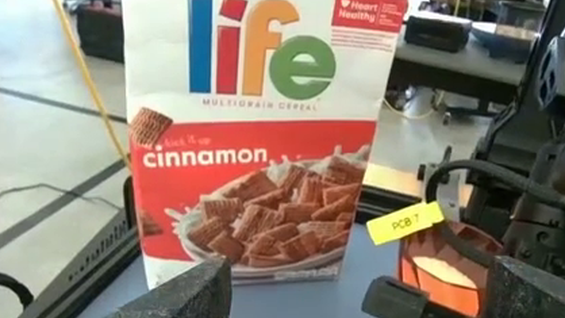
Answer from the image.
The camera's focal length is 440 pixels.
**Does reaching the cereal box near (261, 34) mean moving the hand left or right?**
left

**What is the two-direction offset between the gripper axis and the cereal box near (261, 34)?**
left by 5.4 centimetres / up by 6.4 centimetres

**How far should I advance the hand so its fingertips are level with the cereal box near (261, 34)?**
about 22.8 centimetres

